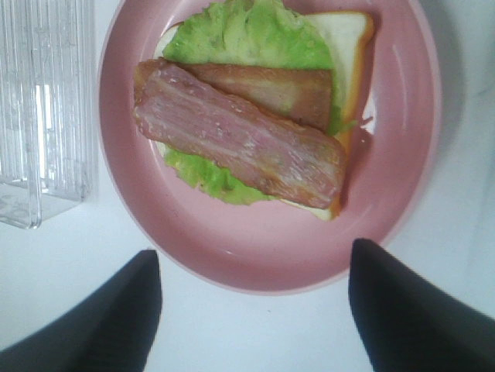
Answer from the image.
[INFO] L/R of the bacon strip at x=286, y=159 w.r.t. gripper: right
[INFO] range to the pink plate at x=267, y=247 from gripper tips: 13.3 centimeters
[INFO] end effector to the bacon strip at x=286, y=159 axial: 9.4 centimeters
